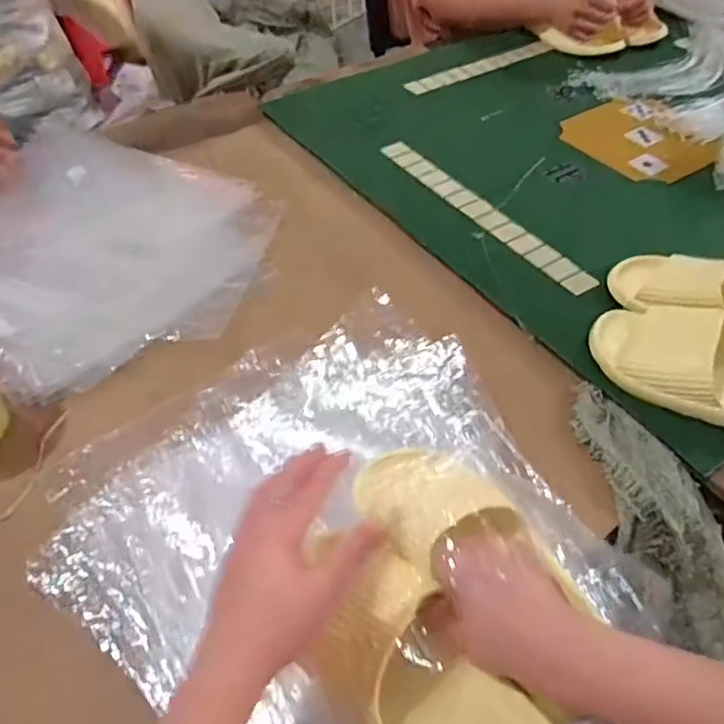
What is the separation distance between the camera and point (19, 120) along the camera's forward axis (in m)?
2.312

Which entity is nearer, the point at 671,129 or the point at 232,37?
the point at 671,129

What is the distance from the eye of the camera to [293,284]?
0.742 metres

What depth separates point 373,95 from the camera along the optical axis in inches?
44.20

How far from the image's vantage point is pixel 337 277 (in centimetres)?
74.0

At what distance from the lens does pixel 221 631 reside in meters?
0.375

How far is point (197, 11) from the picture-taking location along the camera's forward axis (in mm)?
1226

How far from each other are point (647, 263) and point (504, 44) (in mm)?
721

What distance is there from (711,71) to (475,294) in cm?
74.1

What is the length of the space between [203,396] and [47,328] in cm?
20.2

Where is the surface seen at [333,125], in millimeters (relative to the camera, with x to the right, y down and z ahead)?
(-44, -398, 1094)

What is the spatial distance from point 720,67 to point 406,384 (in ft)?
3.029

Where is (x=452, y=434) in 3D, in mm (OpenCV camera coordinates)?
(86, 66, 604)

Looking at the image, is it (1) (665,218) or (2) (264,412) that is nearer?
(2) (264,412)

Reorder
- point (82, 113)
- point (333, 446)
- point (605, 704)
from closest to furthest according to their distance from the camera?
point (605, 704) < point (333, 446) < point (82, 113)

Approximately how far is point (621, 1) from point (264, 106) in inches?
26.97

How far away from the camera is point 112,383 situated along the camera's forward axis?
2.269 ft

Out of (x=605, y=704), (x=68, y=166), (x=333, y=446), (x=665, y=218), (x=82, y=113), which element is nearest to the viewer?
(x=605, y=704)

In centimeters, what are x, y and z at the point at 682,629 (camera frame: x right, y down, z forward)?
(28.8, 23.8, 57.5)

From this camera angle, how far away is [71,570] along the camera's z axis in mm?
541

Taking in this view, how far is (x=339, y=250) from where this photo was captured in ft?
2.519

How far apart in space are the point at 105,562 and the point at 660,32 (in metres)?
1.252

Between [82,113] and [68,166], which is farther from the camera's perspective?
[82,113]
